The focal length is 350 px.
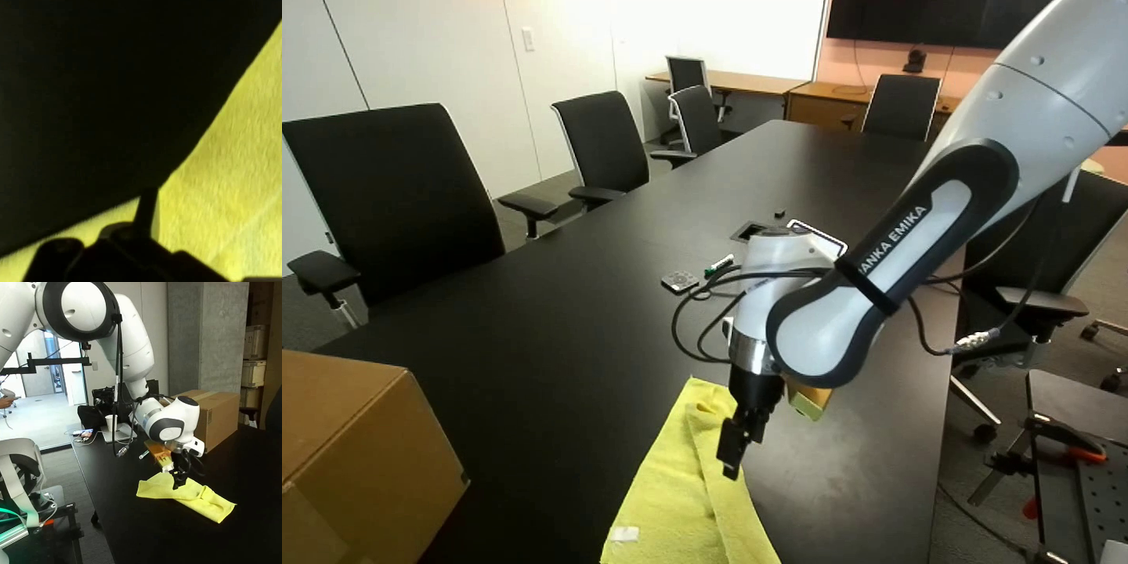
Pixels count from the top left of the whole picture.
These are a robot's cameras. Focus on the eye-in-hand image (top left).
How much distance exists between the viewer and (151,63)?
0.222 metres

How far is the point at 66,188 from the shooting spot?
234mm

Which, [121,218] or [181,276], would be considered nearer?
[181,276]

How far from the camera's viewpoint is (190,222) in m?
0.238

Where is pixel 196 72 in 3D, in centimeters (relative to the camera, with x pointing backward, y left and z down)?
(-22.7, -3.7, -4.4)

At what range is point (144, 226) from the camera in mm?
125

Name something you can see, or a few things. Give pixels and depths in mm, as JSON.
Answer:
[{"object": "rag", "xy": [276, 168], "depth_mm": 236}]

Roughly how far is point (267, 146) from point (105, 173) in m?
0.113

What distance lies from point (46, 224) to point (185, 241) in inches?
3.67

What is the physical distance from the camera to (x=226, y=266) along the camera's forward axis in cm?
25.0

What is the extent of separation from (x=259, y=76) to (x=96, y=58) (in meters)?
0.107

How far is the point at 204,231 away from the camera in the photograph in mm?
238

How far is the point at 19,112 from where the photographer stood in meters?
0.219

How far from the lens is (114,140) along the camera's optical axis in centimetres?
23.0

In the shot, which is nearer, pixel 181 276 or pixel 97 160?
pixel 181 276

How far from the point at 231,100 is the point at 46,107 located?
11.8 cm

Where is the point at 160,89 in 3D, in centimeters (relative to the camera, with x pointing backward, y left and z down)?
(-22.6, -1.3, -3.3)
